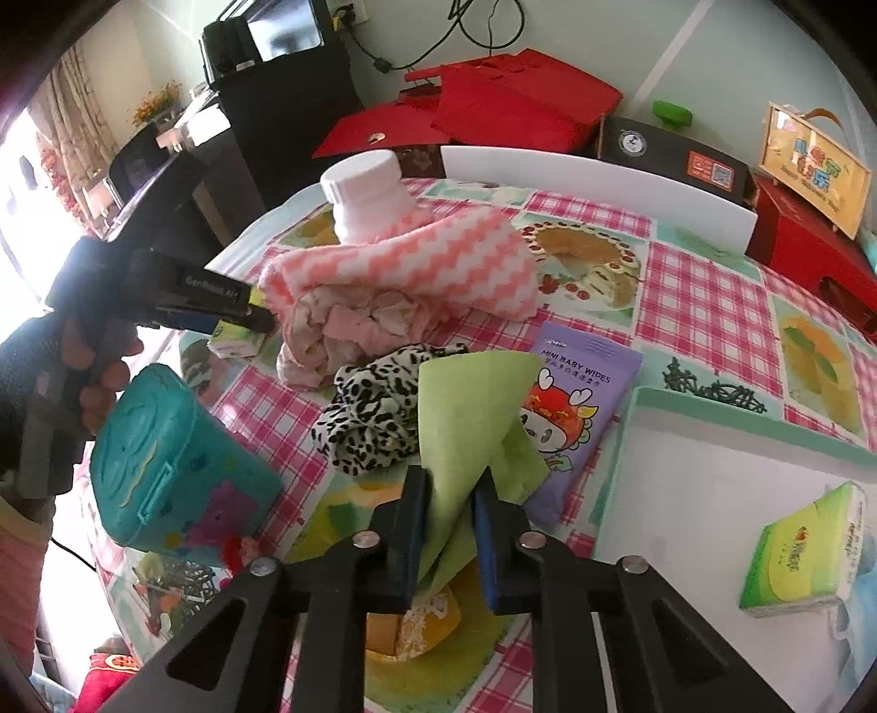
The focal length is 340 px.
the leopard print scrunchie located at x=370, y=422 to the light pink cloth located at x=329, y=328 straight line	5.9 centimetres.
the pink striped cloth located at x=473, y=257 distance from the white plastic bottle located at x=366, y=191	7.5 centimetres.
